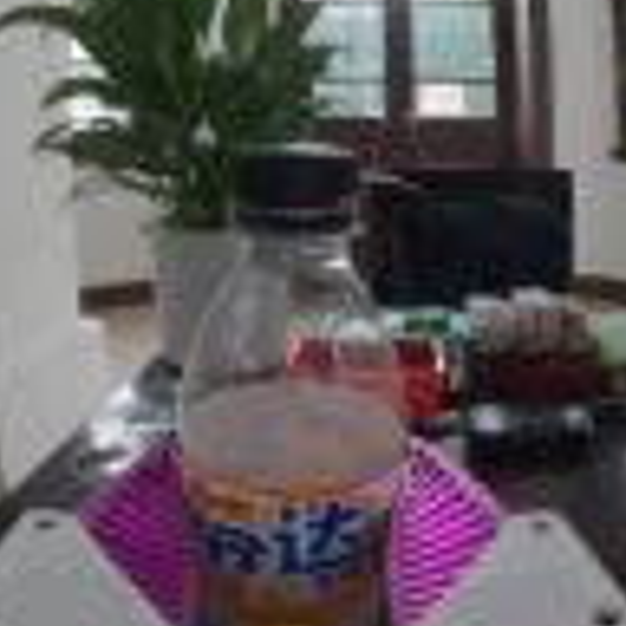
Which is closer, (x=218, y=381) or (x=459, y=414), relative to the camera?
(x=218, y=381)

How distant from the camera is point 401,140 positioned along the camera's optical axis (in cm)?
361.0

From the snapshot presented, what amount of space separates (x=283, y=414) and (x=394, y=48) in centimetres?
378.1

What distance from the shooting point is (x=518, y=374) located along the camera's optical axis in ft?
1.744

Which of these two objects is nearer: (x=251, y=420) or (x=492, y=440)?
(x=251, y=420)

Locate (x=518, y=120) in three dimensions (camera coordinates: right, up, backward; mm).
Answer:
(1311, 1163, -3279)

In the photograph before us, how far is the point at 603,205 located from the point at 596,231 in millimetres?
177

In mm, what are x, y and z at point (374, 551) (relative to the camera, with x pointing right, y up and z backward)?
(14, -55, -122)

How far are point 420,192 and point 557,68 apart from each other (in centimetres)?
253.8

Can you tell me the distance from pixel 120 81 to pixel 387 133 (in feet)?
10.811

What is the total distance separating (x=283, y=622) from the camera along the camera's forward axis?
13.1cm

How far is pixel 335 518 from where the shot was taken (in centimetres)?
11.4

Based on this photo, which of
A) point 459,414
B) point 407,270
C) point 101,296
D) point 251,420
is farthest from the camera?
point 101,296

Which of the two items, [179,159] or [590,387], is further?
[179,159]

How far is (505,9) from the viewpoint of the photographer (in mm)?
3186

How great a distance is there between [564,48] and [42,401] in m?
3.262

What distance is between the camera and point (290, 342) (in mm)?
113

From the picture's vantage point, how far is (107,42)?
48.6cm

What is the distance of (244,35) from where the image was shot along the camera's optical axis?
0.550 meters

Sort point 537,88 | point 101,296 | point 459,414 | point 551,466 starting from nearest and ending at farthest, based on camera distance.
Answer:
point 551,466 → point 459,414 → point 537,88 → point 101,296

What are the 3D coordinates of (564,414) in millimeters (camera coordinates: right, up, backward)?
(214, -95, -454)

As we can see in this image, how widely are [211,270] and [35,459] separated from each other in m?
1.127

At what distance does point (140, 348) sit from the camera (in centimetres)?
276.2
